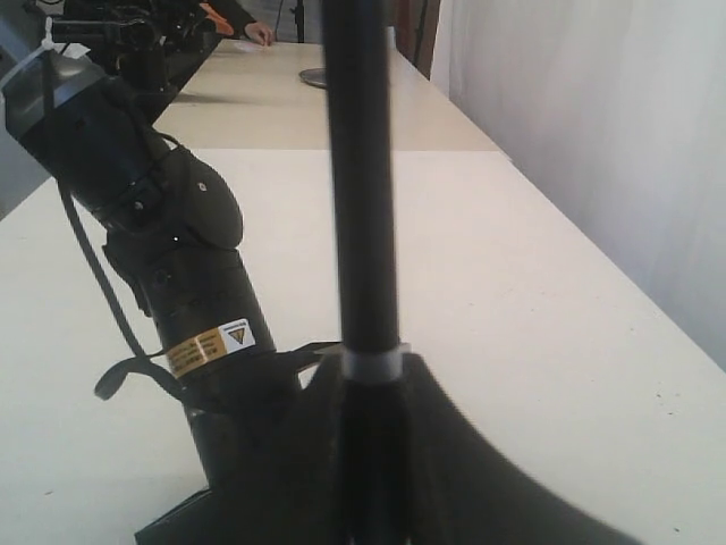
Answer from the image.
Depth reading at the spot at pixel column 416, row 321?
548 millimetres.

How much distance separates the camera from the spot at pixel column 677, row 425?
440 millimetres.

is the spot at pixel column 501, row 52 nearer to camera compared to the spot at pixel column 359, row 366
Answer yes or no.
No.

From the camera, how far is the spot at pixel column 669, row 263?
706 millimetres.

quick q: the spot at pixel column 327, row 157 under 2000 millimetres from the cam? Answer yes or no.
Yes.

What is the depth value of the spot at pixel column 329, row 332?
526 millimetres.

